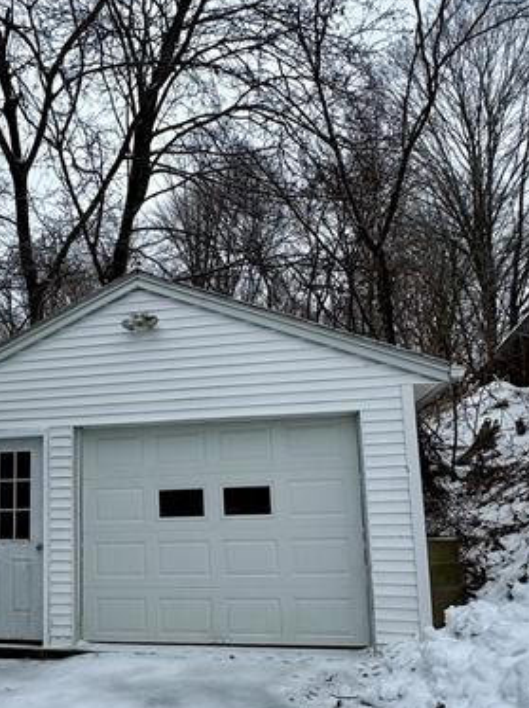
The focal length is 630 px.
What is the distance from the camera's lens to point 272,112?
10.7 meters

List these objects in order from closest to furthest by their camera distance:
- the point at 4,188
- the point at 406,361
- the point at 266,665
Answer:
1. the point at 266,665
2. the point at 406,361
3. the point at 4,188

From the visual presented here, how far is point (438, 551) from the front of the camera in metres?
5.99

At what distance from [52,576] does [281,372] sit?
10.1 feet

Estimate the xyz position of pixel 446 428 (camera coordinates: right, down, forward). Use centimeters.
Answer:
(286, 129, 1081)

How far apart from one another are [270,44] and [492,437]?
22.1 ft

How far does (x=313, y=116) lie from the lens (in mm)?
10641

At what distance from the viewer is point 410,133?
1052 centimetres

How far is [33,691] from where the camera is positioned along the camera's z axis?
4.41 m

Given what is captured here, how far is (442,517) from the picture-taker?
26.5ft

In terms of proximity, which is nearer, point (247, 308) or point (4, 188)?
point (247, 308)

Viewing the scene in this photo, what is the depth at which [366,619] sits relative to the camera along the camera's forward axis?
576 cm

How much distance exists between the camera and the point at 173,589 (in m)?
5.94

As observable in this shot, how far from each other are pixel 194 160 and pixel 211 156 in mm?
468

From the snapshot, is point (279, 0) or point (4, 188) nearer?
point (279, 0)

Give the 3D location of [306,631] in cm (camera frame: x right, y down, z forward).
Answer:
(37, 262, 579)

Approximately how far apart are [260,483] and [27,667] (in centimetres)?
282

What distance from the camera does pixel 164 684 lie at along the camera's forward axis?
15.3 feet

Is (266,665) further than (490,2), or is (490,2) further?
(490,2)

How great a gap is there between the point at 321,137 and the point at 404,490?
6.32m

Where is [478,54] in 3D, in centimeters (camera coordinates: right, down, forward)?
(439, -628, 1542)

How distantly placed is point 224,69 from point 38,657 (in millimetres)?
8991

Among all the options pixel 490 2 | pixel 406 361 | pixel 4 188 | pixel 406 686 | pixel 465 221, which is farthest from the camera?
pixel 465 221
